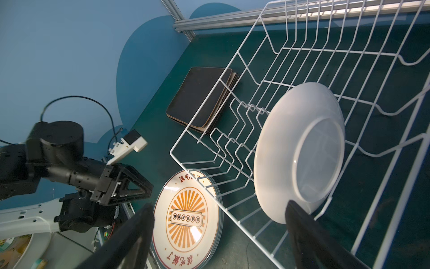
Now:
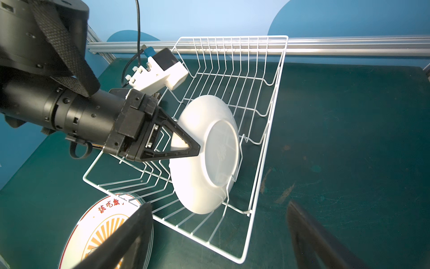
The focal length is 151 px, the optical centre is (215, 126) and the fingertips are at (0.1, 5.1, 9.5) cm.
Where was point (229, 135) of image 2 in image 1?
[328, 136]
